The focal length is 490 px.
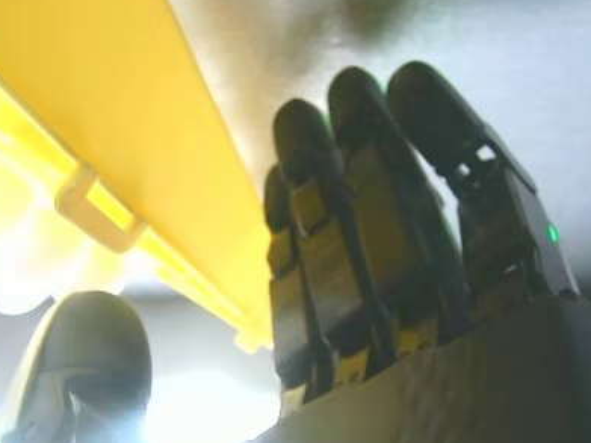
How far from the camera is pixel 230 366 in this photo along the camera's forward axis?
0.429 metres

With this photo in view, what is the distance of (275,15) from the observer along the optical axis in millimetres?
148

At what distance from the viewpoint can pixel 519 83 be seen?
0.167 meters

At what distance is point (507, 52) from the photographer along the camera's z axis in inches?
6.11

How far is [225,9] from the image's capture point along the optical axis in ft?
0.483

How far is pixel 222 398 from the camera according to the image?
42.0cm

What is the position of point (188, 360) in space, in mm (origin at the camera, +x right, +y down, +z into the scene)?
(-98, 127, 439)

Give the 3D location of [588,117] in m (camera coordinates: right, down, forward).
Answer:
(0.107, -0.038, 0.180)

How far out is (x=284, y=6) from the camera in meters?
0.145

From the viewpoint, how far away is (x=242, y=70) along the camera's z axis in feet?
0.552

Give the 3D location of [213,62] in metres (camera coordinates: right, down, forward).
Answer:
(-0.026, -0.050, 0.165)

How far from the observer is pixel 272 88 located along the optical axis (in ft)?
0.576
